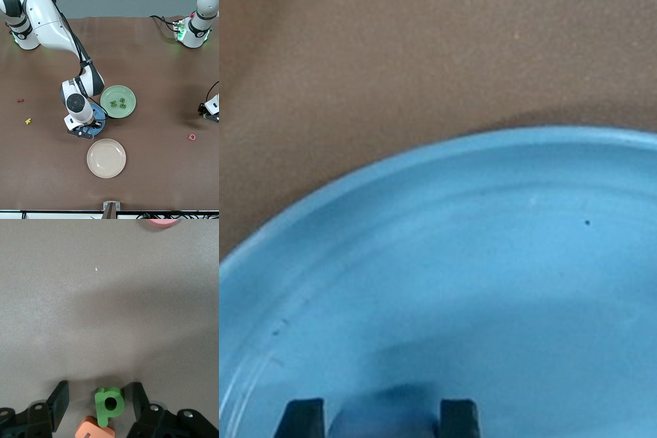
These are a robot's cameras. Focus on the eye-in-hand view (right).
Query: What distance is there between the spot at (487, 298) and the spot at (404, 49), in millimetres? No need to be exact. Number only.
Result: 60
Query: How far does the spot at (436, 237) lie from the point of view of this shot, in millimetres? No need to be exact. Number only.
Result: 168
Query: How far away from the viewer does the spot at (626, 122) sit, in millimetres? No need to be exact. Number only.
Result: 169
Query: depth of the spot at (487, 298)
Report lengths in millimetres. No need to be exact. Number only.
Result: 174
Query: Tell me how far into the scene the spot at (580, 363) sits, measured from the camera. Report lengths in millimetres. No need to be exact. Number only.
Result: 177
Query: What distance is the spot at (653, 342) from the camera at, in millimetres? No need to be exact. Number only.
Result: 174
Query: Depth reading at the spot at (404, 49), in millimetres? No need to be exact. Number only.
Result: 168
